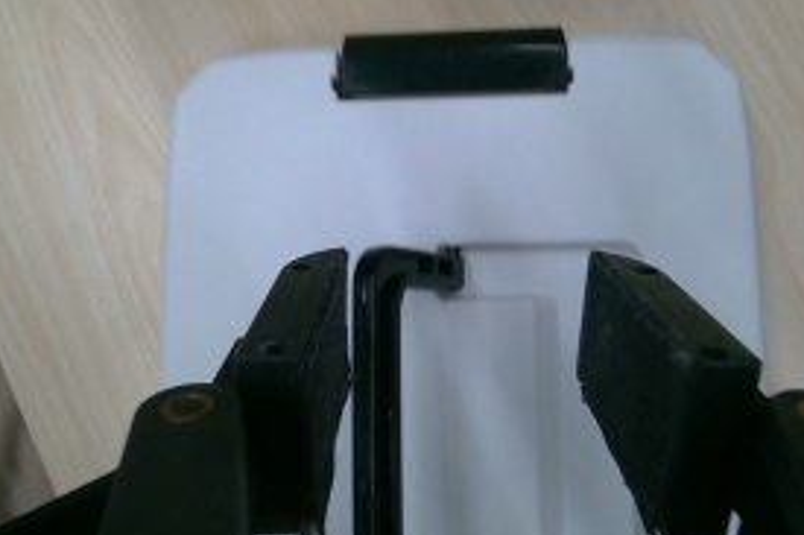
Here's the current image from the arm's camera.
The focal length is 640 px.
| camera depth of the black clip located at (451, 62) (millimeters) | 187 |
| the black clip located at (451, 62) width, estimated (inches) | 0.7 |
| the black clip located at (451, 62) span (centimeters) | 6.8 |
